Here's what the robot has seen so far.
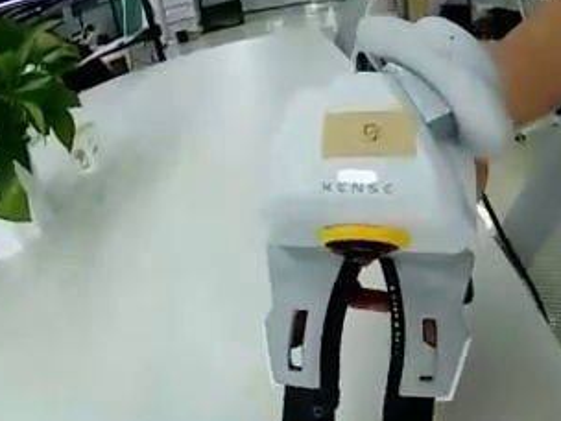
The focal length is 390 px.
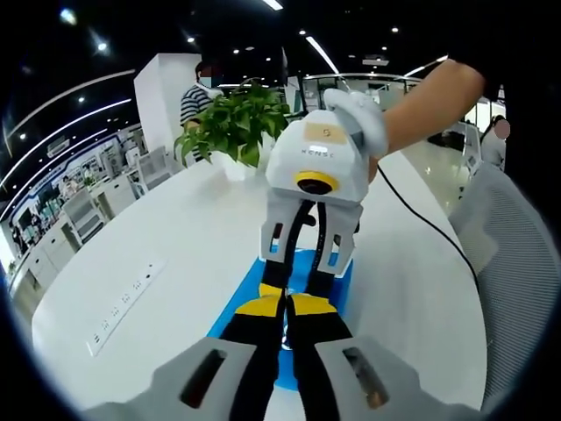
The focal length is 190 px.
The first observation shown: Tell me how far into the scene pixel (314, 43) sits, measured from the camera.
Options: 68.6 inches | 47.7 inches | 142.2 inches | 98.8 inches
47.7 inches
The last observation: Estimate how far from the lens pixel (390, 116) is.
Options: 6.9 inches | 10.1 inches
6.9 inches
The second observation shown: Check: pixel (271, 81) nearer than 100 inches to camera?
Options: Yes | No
No
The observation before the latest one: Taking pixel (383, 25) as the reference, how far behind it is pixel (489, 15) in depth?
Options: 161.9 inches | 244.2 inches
161.9 inches
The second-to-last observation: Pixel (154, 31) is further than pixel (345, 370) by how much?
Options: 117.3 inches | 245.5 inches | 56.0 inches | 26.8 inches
56.0 inches
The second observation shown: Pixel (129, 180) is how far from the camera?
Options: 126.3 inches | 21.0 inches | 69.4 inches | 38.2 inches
69.4 inches
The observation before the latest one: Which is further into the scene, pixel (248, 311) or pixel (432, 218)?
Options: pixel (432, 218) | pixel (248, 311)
pixel (248, 311)
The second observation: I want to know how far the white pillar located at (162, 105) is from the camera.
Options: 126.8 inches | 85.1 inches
85.1 inches
